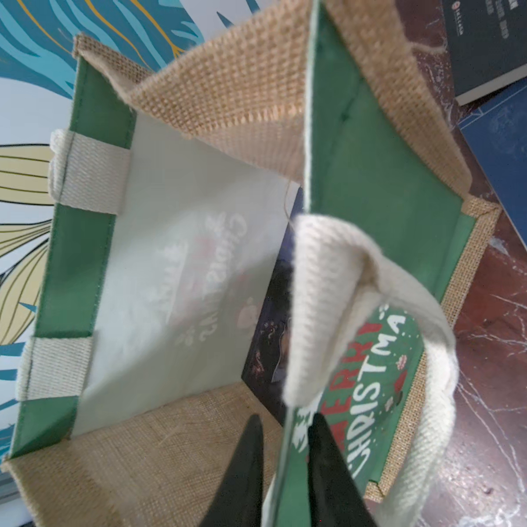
The sideways correction needed to align the end effector with the canvas bag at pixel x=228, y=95 is 2 cm left.
For the fingers to line up with the labelled book at pixel x=507, y=37, the hand should shift 17 cm right.
In the camera picture, the jaws need to travel toward the canvas bag by going up.
Moving straight along its axis, the tool tip reaches the level of the labelled book at pixel x=507, y=37 after 21 cm.
For the jaws to point directly at the labelled book at pixel x=507, y=37, the camera frame direction is up.
